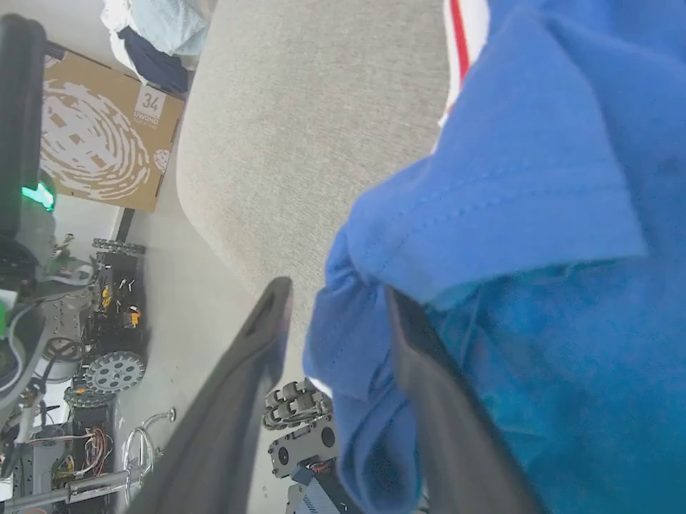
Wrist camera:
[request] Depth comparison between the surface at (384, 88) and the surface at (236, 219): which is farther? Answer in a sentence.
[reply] Seen from the camera, of the surface at (384, 88) and the surface at (236, 219) the further one is the surface at (236, 219).
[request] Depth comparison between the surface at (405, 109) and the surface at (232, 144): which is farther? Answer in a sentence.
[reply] Seen from the camera, of the surface at (405, 109) and the surface at (232, 144) the further one is the surface at (232, 144).
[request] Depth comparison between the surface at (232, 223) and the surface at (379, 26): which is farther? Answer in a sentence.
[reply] Seen from the camera, of the surface at (232, 223) and the surface at (379, 26) the further one is the surface at (232, 223).
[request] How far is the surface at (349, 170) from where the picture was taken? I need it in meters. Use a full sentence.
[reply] The distance from the camera to the surface at (349, 170) comes out to 0.19 m.
